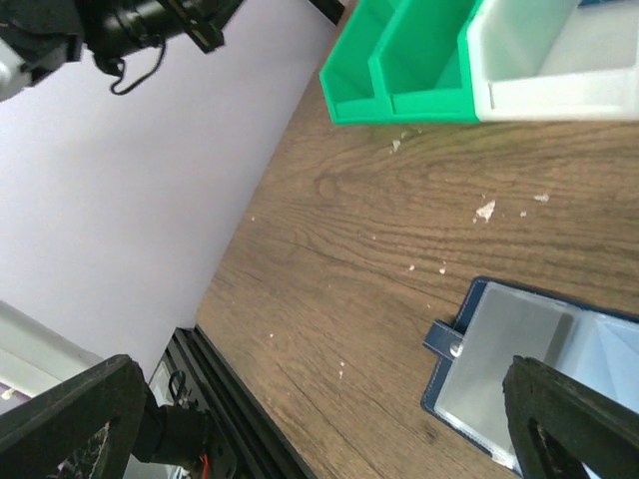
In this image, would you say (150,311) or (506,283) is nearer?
(506,283)

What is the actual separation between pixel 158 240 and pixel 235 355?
0.30 m

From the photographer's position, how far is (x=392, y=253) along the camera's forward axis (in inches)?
14.58

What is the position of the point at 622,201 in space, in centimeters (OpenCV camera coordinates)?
(18.4, -2.3, 23.3)

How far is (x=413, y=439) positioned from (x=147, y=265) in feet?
1.92

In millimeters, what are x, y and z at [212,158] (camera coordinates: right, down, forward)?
(-201, -155, 742)

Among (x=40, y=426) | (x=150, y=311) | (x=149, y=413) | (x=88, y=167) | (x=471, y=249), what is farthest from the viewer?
(x=150, y=311)

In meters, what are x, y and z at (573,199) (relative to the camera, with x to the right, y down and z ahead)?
(0.170, -0.027, 0.257)

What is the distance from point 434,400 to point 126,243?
23.77 inches

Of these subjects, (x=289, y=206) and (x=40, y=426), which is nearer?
(x=40, y=426)

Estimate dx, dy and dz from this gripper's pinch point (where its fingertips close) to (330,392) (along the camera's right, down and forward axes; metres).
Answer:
(0.011, 0.106, 0.261)

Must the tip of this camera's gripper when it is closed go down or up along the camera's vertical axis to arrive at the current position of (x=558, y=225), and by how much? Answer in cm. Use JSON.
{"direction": "up", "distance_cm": 4.4}

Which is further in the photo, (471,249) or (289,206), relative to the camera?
(289,206)

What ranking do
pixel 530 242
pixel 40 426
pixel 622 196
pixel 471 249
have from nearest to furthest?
1. pixel 40 426
2. pixel 622 196
3. pixel 530 242
4. pixel 471 249

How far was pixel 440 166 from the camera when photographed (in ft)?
1.21

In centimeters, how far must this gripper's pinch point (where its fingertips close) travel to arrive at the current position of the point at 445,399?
19.1

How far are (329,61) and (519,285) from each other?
36.4 centimetres

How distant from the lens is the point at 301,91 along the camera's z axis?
81.7 centimetres

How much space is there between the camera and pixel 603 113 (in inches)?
8.93

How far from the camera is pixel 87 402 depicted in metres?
0.07

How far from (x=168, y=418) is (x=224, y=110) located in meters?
0.54

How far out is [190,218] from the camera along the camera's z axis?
2.417 feet

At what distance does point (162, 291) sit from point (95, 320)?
120mm

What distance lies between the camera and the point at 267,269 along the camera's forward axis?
557 millimetres

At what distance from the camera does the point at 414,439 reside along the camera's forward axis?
0.895 ft

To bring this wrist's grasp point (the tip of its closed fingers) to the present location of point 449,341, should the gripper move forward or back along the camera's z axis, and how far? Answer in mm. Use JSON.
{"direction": "forward", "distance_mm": 170}

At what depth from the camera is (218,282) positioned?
67.8 centimetres
